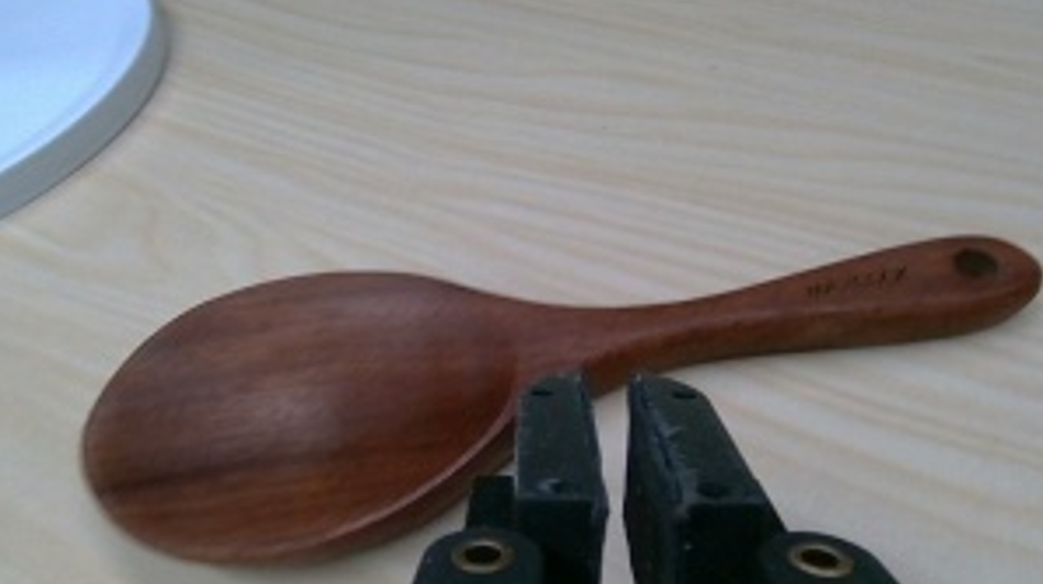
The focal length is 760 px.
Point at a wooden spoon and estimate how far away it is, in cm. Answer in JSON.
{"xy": [299, 424], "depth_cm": 15.7}
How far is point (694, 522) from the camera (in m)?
0.074
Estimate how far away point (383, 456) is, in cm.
15.3
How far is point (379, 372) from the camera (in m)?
0.164
